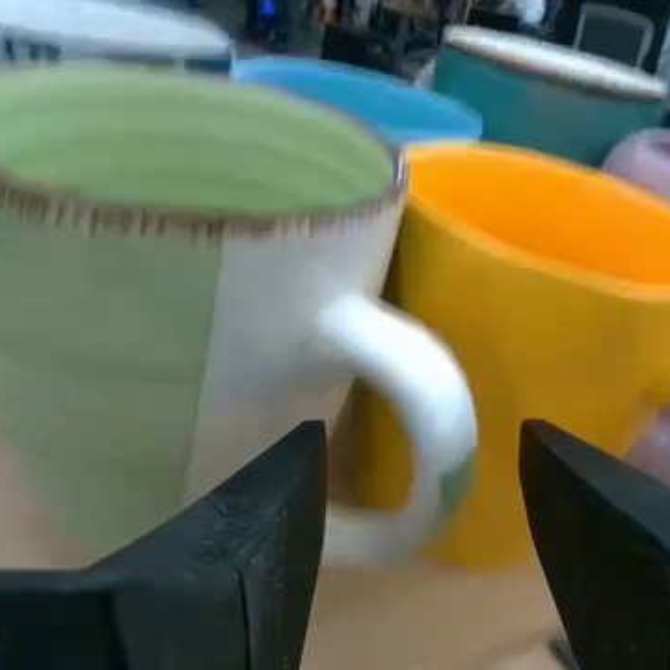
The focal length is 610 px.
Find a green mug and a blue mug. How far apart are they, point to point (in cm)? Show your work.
Green mug: pixel (181, 281), depth ≈ 9.1 cm
Blue mug: pixel (561, 101), depth ≈ 21.2 cm
Gap across the image ≈ 12.1 cm
Depth gap = 21.2 - 9.1 = 12.1 cm
Straight-line distance = √(gap across the image² + depth gap²) = √(12.1² + 12.1²) = 17.1 cm
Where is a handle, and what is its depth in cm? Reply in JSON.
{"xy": [397, 354], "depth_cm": 10.1}
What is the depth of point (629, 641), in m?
0.07
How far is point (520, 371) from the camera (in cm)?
12.7
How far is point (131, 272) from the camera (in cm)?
8.9
